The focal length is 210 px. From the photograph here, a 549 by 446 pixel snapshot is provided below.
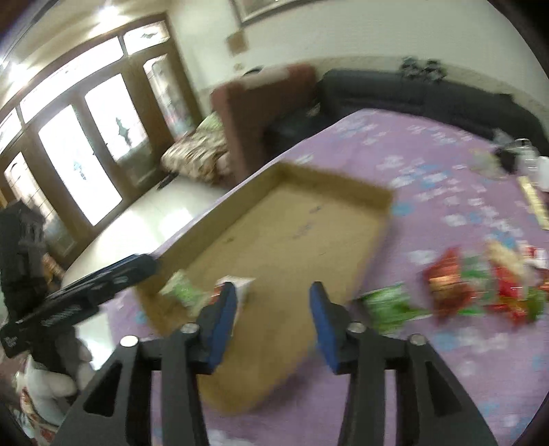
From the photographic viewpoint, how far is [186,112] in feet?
8.65

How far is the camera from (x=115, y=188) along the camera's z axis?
2236mm

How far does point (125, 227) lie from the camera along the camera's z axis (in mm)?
2077

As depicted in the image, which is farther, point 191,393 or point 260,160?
point 260,160

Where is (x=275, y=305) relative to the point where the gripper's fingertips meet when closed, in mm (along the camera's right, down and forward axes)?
(0, 37, 75)

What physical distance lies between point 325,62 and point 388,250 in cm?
187.2

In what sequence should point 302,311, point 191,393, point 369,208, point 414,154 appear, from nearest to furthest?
point 191,393
point 302,311
point 369,208
point 414,154

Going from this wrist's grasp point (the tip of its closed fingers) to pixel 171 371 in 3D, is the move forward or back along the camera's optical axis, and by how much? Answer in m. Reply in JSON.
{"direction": "back", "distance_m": 0.078}

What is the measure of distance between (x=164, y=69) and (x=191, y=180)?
1844mm

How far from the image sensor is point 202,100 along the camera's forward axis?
2.67 meters

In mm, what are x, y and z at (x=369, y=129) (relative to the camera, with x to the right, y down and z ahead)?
(250, -269, 462)

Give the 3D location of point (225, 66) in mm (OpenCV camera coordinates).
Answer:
(-611, -2087, 2004)

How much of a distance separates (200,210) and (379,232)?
70.14 inches

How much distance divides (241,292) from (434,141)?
531mm

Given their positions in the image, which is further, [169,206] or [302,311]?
[169,206]

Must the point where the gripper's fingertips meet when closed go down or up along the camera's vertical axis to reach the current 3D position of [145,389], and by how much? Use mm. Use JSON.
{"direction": "down", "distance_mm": 20}

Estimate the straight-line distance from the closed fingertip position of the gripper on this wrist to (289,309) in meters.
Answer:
0.08

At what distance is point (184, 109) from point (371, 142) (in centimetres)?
315.3

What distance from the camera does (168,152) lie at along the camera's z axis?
7.304 ft

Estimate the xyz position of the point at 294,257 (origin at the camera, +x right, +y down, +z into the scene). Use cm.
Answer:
(2.4, 2.9, 24.0)

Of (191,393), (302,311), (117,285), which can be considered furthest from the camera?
(302,311)

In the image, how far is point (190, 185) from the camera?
7.460 feet

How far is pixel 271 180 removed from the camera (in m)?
0.34

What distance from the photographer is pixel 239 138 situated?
124.0 cm

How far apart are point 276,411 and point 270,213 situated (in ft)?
0.83

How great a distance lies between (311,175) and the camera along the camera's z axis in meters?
0.32

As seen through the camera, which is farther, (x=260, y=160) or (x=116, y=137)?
(x=116, y=137)
